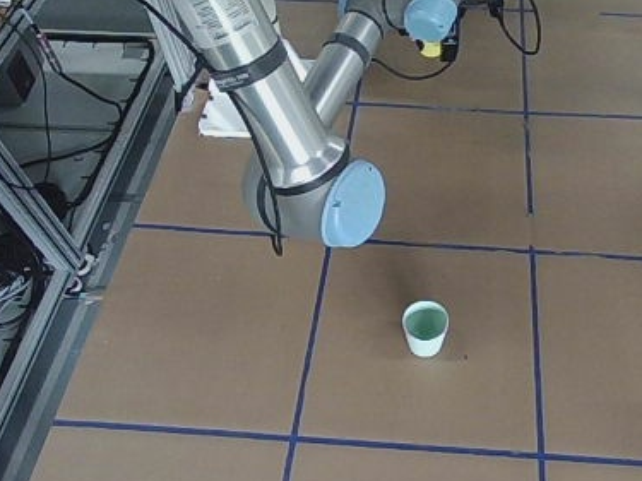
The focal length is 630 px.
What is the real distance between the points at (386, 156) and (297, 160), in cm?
61.7
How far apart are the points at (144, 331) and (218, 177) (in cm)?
37.9
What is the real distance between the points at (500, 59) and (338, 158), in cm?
91.5
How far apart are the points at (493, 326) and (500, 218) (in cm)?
25.2
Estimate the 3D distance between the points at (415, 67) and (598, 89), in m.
0.446
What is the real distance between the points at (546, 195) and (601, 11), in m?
0.701
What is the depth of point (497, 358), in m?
1.104
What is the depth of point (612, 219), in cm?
128.7
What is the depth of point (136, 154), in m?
2.521
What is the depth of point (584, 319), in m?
1.149
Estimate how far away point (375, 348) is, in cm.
111.5
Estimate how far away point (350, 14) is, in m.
1.039
